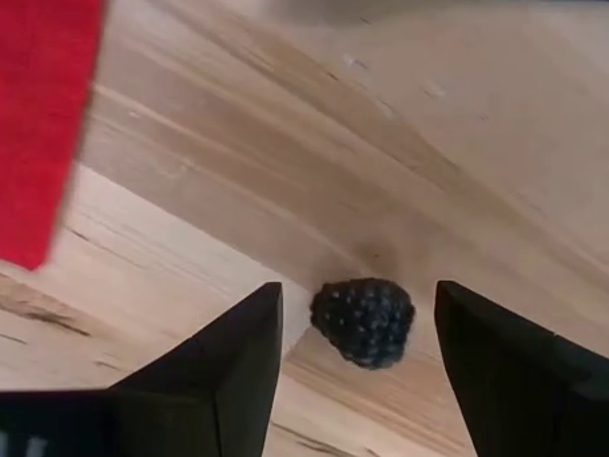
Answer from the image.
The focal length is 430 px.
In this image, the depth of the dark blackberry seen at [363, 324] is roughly 11.4 centimetres.
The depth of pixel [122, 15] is 9.7 centimetres.
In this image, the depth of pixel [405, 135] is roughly 10.4 centimetres.
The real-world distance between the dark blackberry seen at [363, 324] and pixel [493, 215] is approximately 4.4 centimetres.
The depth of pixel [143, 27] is 9.8 centimetres.
